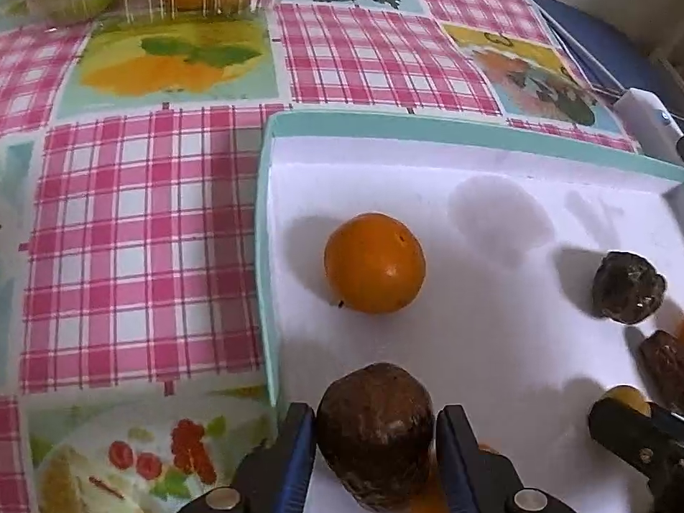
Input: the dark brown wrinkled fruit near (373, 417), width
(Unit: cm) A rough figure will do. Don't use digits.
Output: three centimetres
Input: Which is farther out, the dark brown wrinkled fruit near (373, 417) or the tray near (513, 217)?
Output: the tray
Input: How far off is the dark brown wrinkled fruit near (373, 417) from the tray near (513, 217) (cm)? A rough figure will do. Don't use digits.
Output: fourteen centimetres
